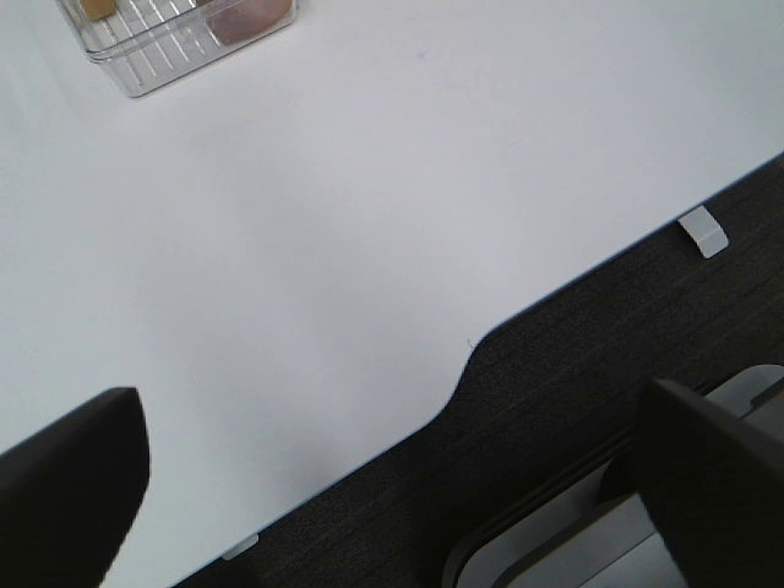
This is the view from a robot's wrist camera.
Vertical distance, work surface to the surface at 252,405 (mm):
0
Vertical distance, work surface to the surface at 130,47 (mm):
40
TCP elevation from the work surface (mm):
205
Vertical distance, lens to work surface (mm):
329
